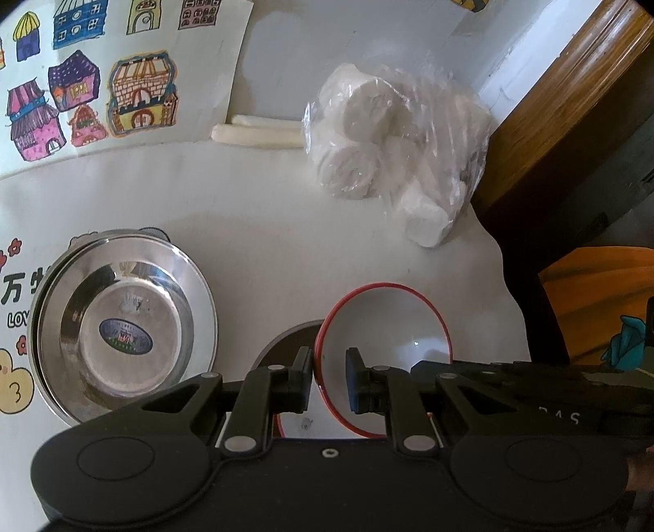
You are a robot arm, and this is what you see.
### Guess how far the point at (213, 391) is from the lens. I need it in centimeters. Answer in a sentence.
The camera is 8.4 cm from the point at (213, 391).

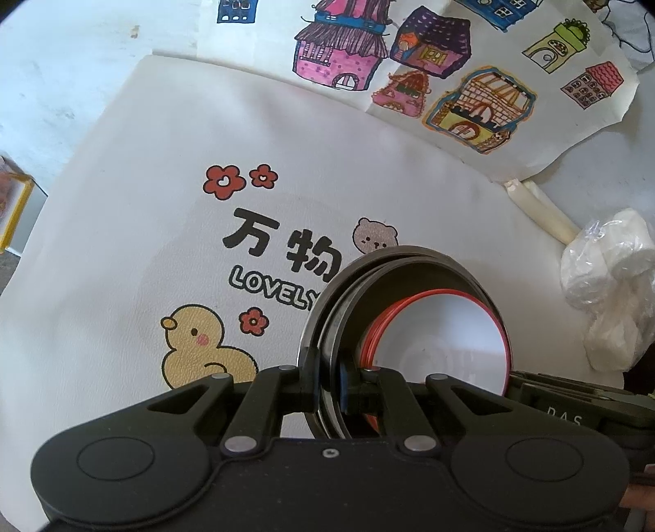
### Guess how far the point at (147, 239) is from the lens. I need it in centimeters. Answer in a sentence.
The camera is 19.0 cm from the point at (147, 239).

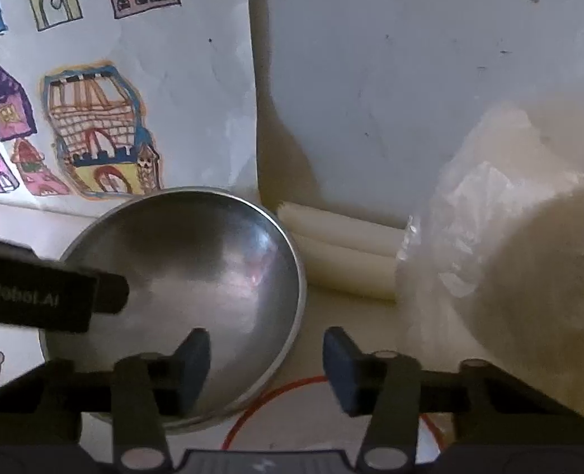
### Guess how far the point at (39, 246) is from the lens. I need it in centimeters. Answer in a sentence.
The camera is 26.7 cm from the point at (39, 246).

